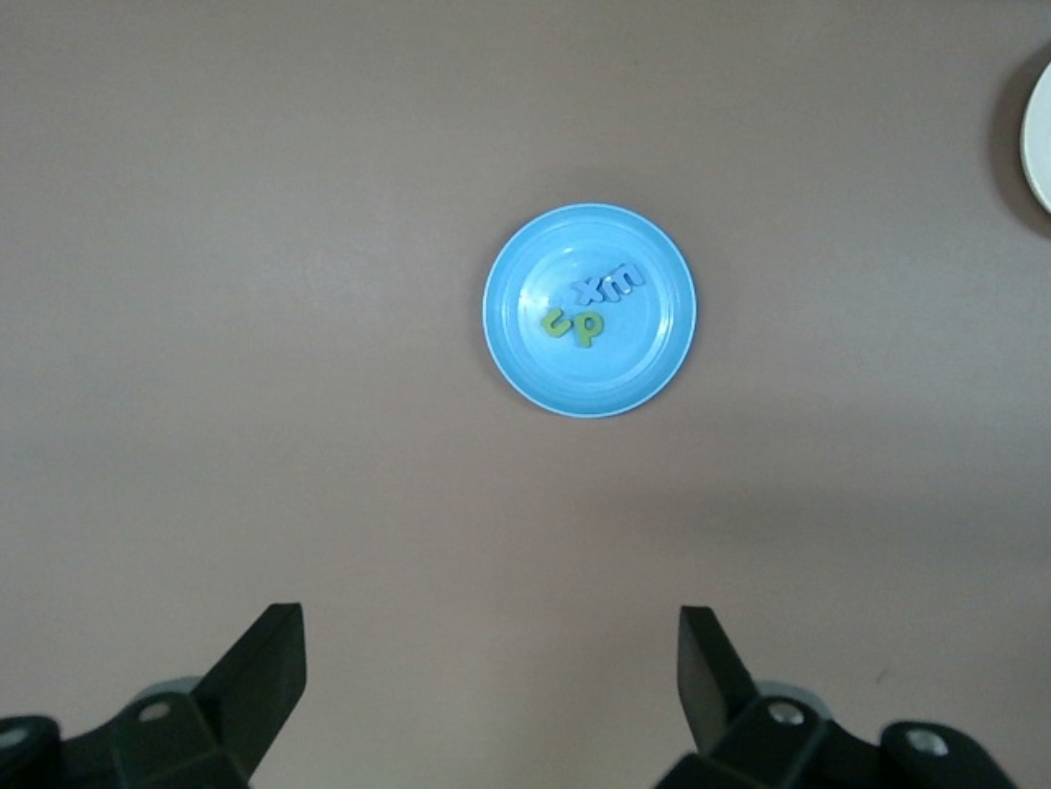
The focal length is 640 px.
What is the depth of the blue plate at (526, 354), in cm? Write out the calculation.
Actual size ≈ 20.0 cm
Edge pixels: (590, 204), (590, 418)
Size in the image = 418 - 204 = 214 px
Depth = focal length × actual size / size in the image = 640 × 20.0 / 214 = 59.8 cm
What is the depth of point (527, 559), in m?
0.649
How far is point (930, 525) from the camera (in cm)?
62.8
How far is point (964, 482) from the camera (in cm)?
62.2
